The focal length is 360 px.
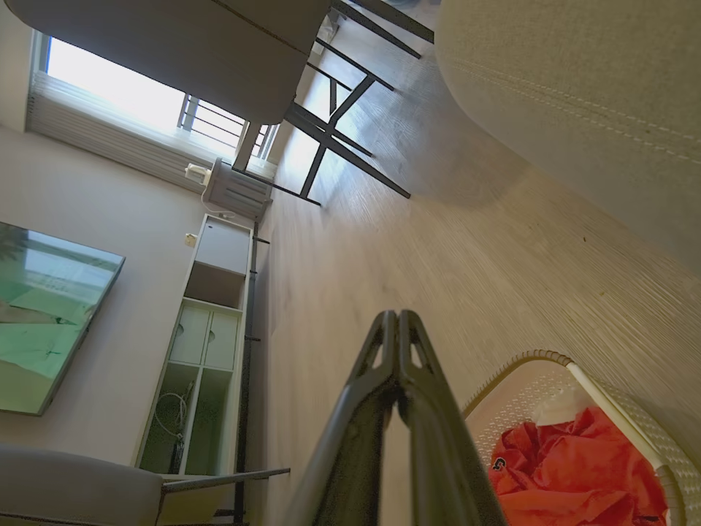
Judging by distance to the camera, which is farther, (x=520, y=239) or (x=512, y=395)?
(x=520, y=239)

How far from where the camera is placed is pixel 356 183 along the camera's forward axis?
156.0 cm

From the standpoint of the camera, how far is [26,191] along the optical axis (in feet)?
9.449

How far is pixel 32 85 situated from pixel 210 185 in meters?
1.580

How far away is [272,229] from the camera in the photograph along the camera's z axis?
3138mm

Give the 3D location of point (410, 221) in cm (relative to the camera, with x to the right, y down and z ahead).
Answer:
(17.9, -12.1, 104.6)

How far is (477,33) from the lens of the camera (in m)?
0.318

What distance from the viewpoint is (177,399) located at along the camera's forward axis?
1927mm

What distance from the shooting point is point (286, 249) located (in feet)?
8.023

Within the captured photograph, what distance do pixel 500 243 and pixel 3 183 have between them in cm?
358.2

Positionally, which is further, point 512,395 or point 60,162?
point 60,162

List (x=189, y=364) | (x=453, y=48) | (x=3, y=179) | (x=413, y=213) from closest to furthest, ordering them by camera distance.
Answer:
(x=453, y=48), (x=413, y=213), (x=189, y=364), (x=3, y=179)

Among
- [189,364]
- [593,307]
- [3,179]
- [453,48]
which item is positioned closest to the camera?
[453,48]

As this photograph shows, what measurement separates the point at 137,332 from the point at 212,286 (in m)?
0.499

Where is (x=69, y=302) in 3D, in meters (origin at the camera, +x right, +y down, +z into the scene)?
(-1.628, 0.233, 2.269)

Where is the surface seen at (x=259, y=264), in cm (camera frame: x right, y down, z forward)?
(-74.9, 1.6, 312.6)

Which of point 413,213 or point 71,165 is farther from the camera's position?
point 71,165

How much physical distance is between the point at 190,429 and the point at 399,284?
1433 mm

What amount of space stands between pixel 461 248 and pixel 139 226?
3028mm

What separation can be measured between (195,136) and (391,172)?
3.082 meters

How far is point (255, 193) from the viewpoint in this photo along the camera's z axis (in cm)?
366.8

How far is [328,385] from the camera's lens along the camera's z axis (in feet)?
4.081

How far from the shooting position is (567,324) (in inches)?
19.92
